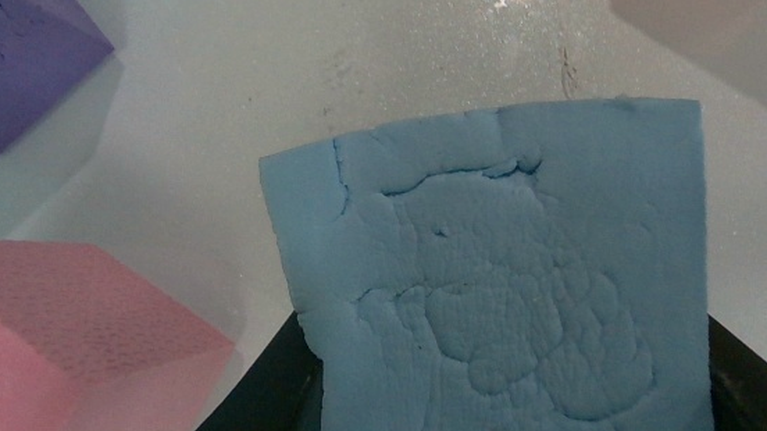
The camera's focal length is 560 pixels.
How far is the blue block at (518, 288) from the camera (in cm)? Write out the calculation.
Physical span: about 5.3 cm
Edges: (292, 298), (704, 280)
Span in pixels = sqrt((704 - 292)^2 + (298 - 280)^2) = 412 px
Depth = focal length * physical span / span in pixels = 560 * 5.3 / 412 = 7.2 cm
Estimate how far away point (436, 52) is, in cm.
18.4
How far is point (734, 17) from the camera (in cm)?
17.0
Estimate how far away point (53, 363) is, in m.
0.111
